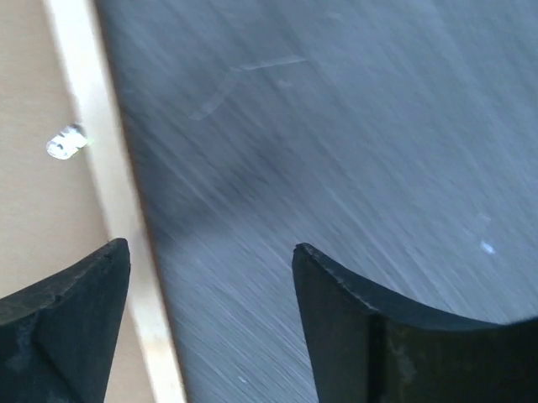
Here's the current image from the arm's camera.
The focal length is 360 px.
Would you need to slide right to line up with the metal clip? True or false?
false

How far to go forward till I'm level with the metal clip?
0.035 metres.

